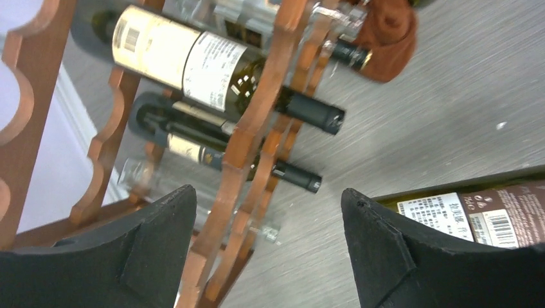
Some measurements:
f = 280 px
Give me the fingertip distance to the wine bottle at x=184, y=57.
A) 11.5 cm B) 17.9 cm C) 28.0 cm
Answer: B
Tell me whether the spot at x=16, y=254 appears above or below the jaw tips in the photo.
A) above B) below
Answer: B
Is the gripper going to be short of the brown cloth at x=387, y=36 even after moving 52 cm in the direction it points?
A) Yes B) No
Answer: B
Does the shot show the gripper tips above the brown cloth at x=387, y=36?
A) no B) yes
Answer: A
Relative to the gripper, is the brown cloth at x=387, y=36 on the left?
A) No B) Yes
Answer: A
